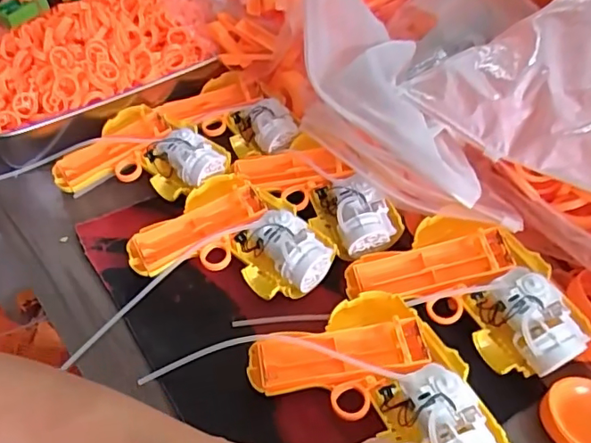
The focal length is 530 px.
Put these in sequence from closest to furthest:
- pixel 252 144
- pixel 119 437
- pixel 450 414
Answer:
pixel 119 437, pixel 450 414, pixel 252 144

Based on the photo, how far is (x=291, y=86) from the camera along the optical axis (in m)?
0.550

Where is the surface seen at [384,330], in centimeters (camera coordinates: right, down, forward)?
(6.0, 7.5, 37.3)

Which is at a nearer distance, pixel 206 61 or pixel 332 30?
pixel 332 30

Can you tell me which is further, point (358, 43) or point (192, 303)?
point (358, 43)

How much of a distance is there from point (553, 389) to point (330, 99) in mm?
265

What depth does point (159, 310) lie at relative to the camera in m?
0.404

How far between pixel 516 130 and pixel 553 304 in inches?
5.03

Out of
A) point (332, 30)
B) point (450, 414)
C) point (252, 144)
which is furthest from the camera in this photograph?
point (252, 144)

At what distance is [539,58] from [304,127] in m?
0.187

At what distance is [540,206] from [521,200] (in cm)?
1.3

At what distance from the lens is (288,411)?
35.0 cm

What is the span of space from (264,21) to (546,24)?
254mm

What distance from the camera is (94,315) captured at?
39.4 centimetres

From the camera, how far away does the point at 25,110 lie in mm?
480

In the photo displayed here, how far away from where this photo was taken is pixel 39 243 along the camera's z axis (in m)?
0.437

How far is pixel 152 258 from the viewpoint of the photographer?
41.5 centimetres

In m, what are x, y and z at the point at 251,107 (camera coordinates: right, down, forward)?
(-0.044, -0.112, 0.527)

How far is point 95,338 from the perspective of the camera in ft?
1.250

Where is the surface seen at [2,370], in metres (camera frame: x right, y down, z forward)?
(-0.164, 0.083, 0.278)

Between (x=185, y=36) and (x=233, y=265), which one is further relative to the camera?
(x=185, y=36)

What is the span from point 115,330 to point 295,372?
140 millimetres

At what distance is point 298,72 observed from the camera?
546mm
